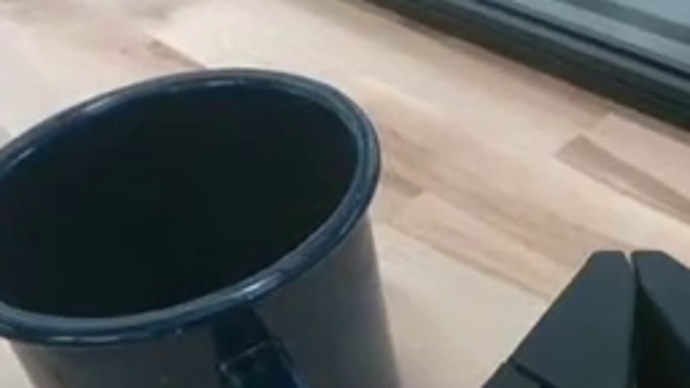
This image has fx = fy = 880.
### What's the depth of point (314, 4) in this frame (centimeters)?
49.3 centimeters.

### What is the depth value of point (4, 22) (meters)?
0.531 meters.

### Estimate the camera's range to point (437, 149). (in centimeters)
36.9 centimeters.

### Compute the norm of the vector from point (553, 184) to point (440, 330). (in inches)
3.3 inches.

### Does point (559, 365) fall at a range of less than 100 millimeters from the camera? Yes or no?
Yes.

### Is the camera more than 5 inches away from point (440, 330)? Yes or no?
Yes.

